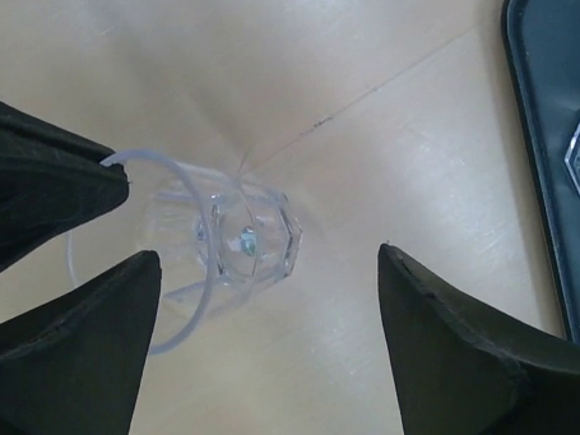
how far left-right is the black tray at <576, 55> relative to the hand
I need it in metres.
right by 0.156 metres
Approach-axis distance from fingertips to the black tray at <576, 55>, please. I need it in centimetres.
approximately 13.7 centimetres
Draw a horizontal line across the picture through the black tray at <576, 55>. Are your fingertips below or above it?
below
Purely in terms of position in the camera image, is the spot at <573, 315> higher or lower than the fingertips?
lower
